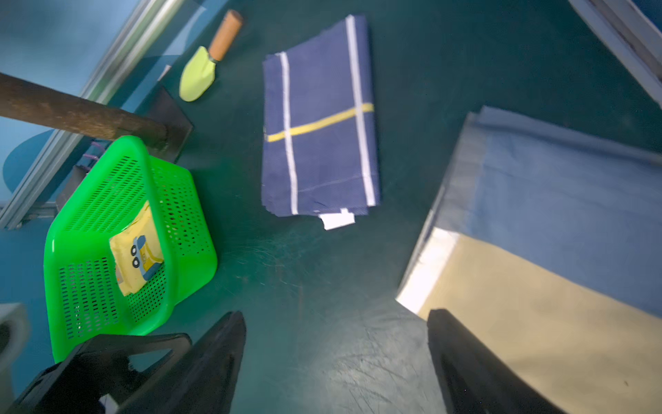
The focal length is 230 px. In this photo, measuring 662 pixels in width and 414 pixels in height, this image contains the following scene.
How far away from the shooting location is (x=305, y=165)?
31.5 cm

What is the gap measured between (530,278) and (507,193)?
2.74 inches

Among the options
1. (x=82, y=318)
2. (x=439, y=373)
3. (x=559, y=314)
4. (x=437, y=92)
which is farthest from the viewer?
(x=82, y=318)

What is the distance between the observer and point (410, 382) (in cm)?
25.0

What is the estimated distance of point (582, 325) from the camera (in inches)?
7.18

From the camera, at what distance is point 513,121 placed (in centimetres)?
22.1

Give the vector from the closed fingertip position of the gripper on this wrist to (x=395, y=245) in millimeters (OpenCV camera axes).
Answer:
(75, -4, 168)

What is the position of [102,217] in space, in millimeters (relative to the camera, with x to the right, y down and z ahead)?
(-455, 32, 464)

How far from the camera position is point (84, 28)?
413 millimetres

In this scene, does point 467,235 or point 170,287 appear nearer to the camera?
point 467,235

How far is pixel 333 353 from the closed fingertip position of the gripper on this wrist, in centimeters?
23.2

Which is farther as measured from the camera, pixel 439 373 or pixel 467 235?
pixel 467 235

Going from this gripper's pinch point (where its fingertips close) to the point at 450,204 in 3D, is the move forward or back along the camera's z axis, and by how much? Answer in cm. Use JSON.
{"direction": "forward", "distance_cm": 12.6}

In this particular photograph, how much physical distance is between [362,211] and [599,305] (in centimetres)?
20.7

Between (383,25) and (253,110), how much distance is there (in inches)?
8.39

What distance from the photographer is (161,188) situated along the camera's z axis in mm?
339

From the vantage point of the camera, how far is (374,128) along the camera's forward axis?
28.0 cm

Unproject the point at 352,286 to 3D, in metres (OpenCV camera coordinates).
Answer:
(0.028, 0.097, 0.283)

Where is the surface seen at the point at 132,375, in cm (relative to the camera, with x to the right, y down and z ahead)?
(-18.3, 15.2, 21.6)

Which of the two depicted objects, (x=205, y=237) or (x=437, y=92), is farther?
(x=205, y=237)

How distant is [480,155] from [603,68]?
0.118 metres

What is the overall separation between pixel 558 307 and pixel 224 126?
46.0cm

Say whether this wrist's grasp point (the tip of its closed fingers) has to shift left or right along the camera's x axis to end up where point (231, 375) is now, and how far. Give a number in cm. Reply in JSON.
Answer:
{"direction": "left", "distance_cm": 3.7}

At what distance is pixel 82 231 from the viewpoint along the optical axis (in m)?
0.471

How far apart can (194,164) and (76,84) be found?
31.7 cm

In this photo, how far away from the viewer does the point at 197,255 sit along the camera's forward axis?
0.341 m

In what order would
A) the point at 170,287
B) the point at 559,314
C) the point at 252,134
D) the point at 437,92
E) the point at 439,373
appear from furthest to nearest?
the point at 252,134 > the point at 170,287 > the point at 437,92 > the point at 559,314 > the point at 439,373
